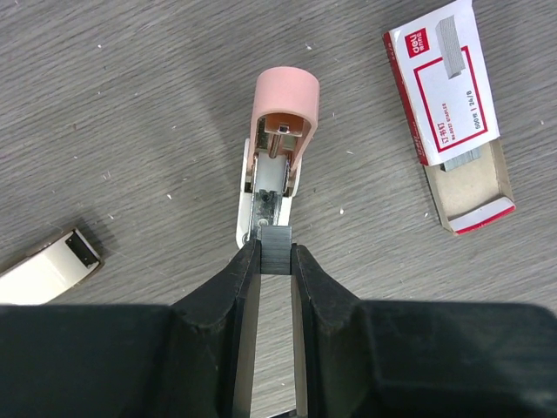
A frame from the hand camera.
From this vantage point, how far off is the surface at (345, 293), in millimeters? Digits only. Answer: 90
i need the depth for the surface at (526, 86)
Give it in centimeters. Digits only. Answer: 17.4
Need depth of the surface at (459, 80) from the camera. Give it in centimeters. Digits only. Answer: 16.0
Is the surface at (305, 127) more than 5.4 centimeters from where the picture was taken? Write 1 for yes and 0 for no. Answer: 1
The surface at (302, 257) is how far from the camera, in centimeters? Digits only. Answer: 12.2
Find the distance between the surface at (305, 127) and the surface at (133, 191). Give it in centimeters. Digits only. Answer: 11.0
